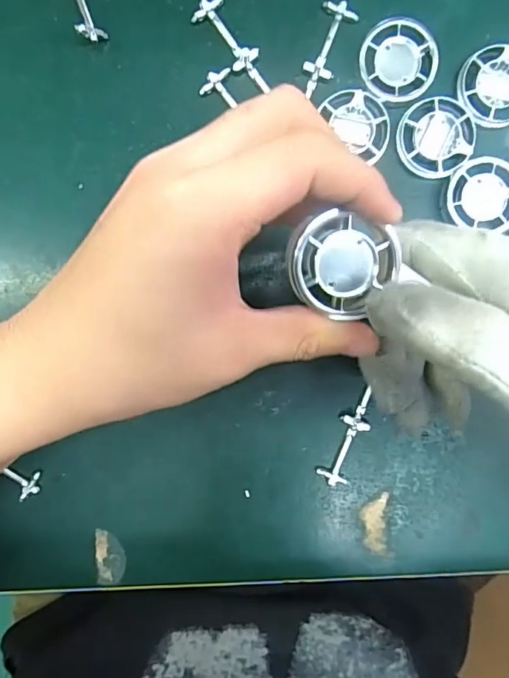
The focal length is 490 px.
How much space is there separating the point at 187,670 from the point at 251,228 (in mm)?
312

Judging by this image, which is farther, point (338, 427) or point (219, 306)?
point (338, 427)

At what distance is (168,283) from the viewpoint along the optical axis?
0.145 meters

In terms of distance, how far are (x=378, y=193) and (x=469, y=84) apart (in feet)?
0.458

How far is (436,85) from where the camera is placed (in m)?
0.246

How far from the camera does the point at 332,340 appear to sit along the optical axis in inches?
6.95

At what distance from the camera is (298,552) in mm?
267

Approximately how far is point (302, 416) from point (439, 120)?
6.58 inches

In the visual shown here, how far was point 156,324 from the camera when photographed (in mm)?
149

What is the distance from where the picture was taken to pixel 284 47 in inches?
9.92

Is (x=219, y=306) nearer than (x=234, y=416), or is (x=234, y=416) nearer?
(x=219, y=306)

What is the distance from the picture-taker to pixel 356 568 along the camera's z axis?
0.269 m

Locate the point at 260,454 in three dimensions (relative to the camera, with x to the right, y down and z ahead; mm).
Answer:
(3, 62, 265)

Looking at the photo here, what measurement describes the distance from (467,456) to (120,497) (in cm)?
19.0

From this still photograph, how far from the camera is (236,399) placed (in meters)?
0.260

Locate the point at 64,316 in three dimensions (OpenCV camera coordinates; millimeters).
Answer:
(-61, -7, 158)

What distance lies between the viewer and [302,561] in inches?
10.53

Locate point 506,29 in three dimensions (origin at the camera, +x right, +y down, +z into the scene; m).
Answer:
(0.129, -0.158, 0.251)

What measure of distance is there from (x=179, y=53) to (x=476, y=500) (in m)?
0.286

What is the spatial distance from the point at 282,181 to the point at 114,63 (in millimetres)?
167
